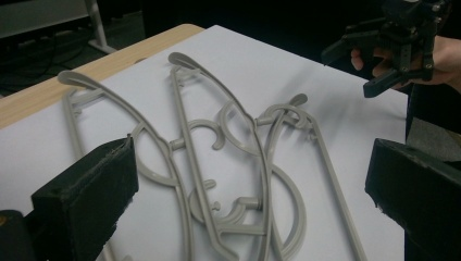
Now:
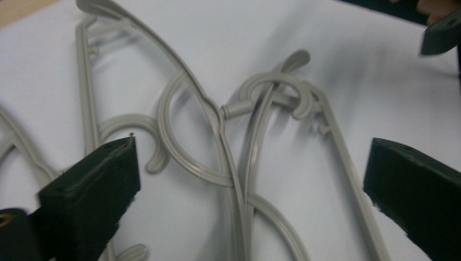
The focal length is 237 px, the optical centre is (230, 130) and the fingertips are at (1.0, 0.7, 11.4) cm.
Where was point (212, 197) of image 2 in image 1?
[250, 163]
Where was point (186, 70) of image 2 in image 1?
[235, 98]
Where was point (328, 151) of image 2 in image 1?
[316, 151]
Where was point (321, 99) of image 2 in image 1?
[312, 122]
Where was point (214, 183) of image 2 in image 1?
[253, 154]
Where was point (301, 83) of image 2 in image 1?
[301, 111]
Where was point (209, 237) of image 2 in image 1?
[247, 181]
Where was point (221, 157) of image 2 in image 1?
[255, 143]
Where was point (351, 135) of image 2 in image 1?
[332, 146]
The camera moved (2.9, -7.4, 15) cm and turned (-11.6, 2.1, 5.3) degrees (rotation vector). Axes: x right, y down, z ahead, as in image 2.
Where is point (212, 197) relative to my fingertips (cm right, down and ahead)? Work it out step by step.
Same point in image 1: (250, 163)
Lens distortion: small
Without the rotation = (250, 163) rotated by (11.6, -2.1, -5.3) degrees = (242, 113)
Disparity in y = 113 − 197 = -84 px
Pixels from centre = 113 − 130 = -17 px
Depth = (focal length × move down − pixels from centre × move ahead) ÷ disparity = (237 × (-7.4) − (-17) × 15) ÷ (-84) = (-1753.8 − (-255)) ÷ (-84) = -1498.8 ÷ (-84) = 17.8 cm
Right of the camera = (x − centre x) × depth ÷ focal length = (212 − 230) × 17.8 ÷ 237 = -1.4 cm
Down from the camera = (y − centre y) × depth ÷ focal length = (197 − 130) × 17.8 ÷ 237 = 5.0 cm
Offset = (right, down, depth) − fingertips = (-1.4, 5.0, 17.8) − (1.0, 0.7, 11.4) = (-2.4, 4.3, 6.4) cm
Would the fingertips close on that exact spot? no
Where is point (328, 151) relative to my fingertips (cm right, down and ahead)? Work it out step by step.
Same point in image 1: (316, 151)
Lens distortion: small
Without the rotation = (316, 151) rotated by (11.6, -2.1, -5.3) degrees = (306, 95)
Disparity in y = 95 − 151 = -56 px
Pixels from centre = 95 − 130 = -35 px
Depth = (focal length × move down − pixels from centre × move ahead) ÷ disparity = (237 × (-7.4) − (-35) × 15) ÷ (-56) = (-1753.8 − (-525)) ÷ (-56) = -1228.8 ÷ (-56) = 21.9 cm
Right of the camera = (x − centre x) × depth ÷ focal length = (328 − 230) × 21.9 ÷ 237 = 9.1 cm
Down from the camera = (y − centre y) × depth ÷ focal length = (151 − 130) × 21.9 ÷ 237 = 1.9 cm
Offset = (right, down, depth) − fingertips = (9.1, 1.9, 21.9) − (1.0, 0.7, 11.4) = (8.1, 1.2, 10.5) cm
Would the fingertips close on that exact spot? no
